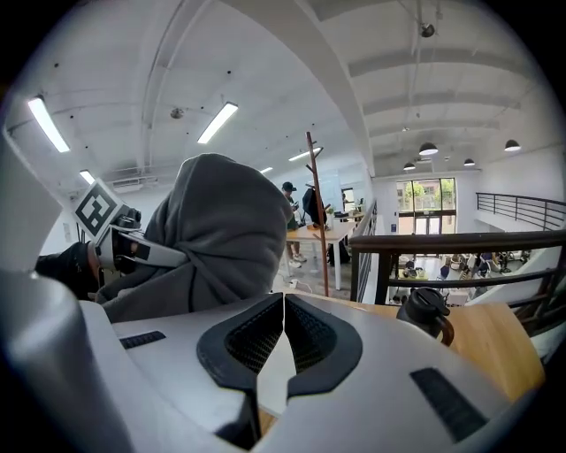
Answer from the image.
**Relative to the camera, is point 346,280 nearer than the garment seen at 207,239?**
No.

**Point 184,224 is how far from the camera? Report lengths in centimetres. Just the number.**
15.6

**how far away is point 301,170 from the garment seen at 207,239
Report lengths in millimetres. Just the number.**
5585

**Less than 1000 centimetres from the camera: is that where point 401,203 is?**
Yes.

